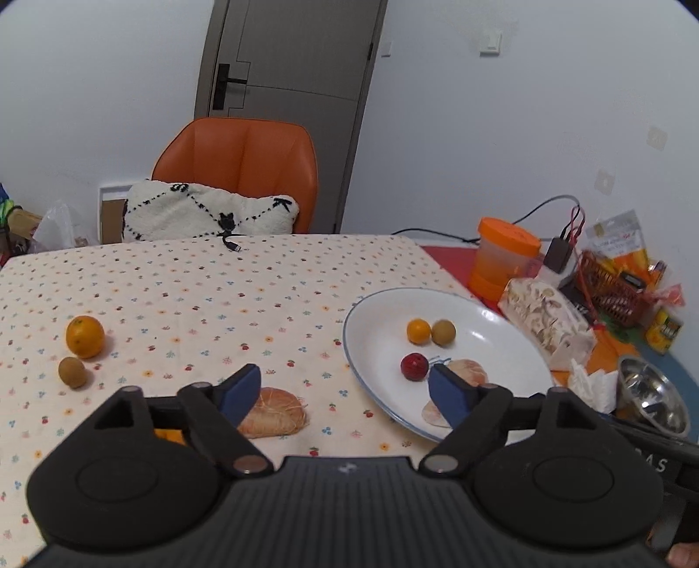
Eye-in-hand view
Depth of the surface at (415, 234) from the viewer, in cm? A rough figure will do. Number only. 127
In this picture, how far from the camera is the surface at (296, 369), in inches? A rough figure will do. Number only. 10
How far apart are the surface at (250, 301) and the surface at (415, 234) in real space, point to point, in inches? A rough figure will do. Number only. 41
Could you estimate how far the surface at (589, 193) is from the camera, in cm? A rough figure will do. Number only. 62
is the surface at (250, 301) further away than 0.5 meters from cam No
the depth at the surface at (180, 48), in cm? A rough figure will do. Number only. 99
